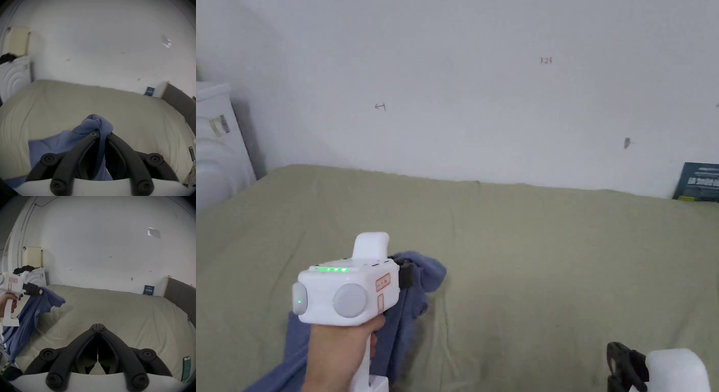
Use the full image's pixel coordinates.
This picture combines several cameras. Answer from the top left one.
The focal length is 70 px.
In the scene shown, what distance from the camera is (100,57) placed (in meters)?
0.798

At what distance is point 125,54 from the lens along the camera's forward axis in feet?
2.502

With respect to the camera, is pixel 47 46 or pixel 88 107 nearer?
pixel 88 107

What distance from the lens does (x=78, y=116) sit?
0.411 metres

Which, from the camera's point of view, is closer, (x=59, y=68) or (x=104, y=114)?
(x=104, y=114)

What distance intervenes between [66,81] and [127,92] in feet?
2.786

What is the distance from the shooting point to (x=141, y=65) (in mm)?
816

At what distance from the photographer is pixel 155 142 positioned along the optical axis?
0.293 m

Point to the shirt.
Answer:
(92, 126)

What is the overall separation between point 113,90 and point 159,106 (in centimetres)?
65.2

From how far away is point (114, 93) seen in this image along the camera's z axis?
796 millimetres

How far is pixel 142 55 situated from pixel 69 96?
3.353 ft

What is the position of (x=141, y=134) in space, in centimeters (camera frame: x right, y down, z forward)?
(25.9, 22.2, 34.7)

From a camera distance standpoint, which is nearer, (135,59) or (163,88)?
(135,59)

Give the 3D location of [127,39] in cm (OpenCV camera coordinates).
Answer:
(36.2, -73.6, 65.5)

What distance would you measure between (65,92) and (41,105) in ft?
0.825

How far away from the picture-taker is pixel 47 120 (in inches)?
13.11

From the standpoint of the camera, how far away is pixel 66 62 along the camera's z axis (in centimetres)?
82.4
